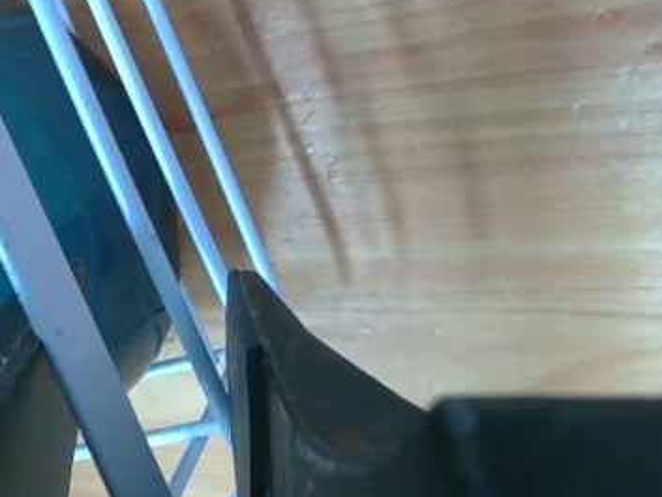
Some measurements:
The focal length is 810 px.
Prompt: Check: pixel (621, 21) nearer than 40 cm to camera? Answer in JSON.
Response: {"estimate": true}

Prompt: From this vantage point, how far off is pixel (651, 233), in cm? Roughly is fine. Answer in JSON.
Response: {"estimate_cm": 19}

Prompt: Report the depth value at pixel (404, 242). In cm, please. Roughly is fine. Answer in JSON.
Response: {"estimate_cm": 20}

